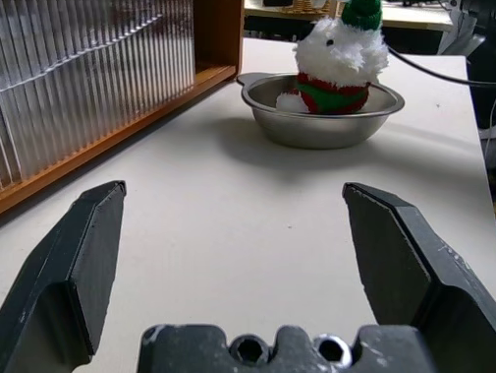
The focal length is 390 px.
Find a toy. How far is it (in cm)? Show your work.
Position in the image: (342, 56)
Opposite edges: (311, 32), (379, 71)
Size in the image = √((379 - 311)² + (71 - 32)²) = 78 px
Actual size ≈ 6.3 cm
Depth = focal length × actual size / size in the image = 390 × 6.3 / 78 = 31.5 cm
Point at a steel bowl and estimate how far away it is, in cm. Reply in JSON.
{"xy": [299, 130], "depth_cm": 33.3}
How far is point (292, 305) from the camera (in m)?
0.190
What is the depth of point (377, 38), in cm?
29.7
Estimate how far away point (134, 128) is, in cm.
35.4
